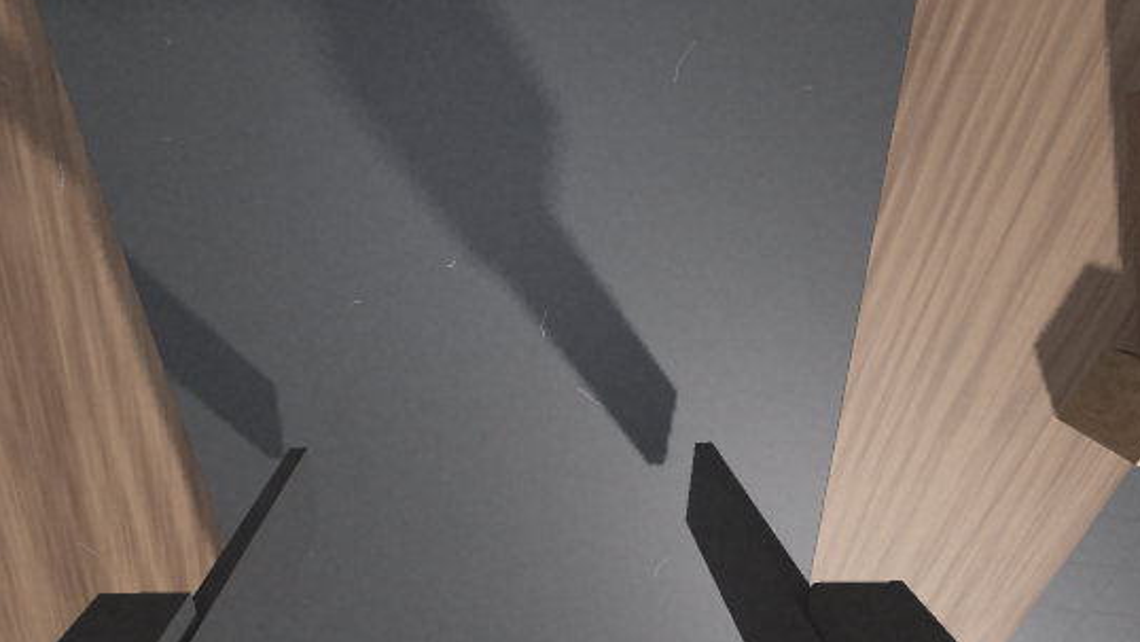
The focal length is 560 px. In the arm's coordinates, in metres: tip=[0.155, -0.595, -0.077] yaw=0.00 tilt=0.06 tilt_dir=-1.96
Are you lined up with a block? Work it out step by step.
Block: pixel (1132, 407)
Spot straight below the gripper: (503, 460)
Offset right in the picture ≈ 0.188 m
Offset up in the picture ≈ 0.003 m
Picture right, in the arm's axes = (cos(yaw), sin(yaw)) = (cos(0.00), sin(0.00)) = (1.000, 0.000)
Picture up, in the arm's axes = (-sin(yaw), cos(yaw)) = (0.000, 1.000)
Move = offset right × picture right + offset up × picture up = 0.188 × (1.000, 0.000) + 0.003 × (0.000, 1.000) = (0.188, 0.003) m
New position = tip + move = (0.155, -0.595) + (0.188, 0.003) = (0.343, -0.592) m
Distance to move = √(0.188² + 0.003²) = 0.188 m
Lined up (within 0.02 m)? 0.188 ≥ 0.02, so no
